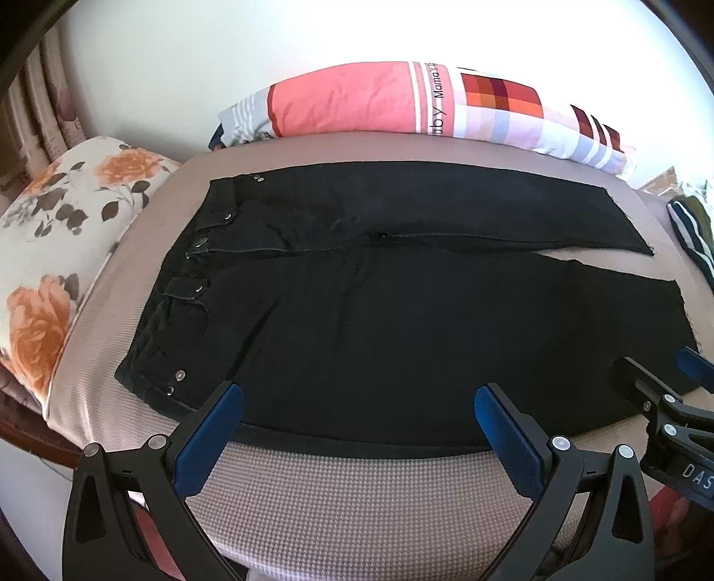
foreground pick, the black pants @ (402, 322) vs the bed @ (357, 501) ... the bed
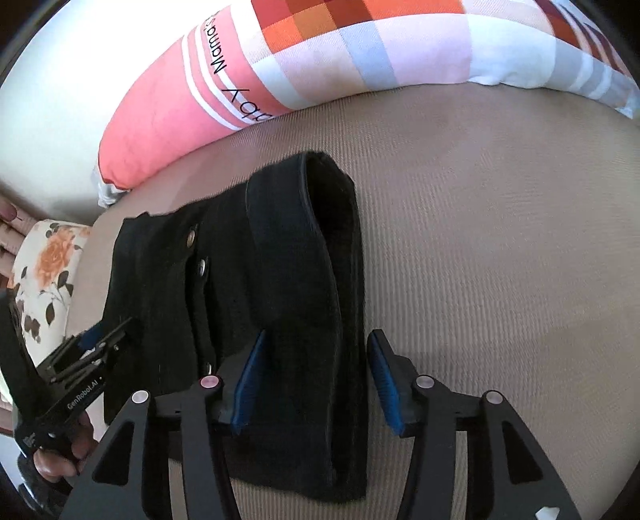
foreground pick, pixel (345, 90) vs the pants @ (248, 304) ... the pants @ (248, 304)
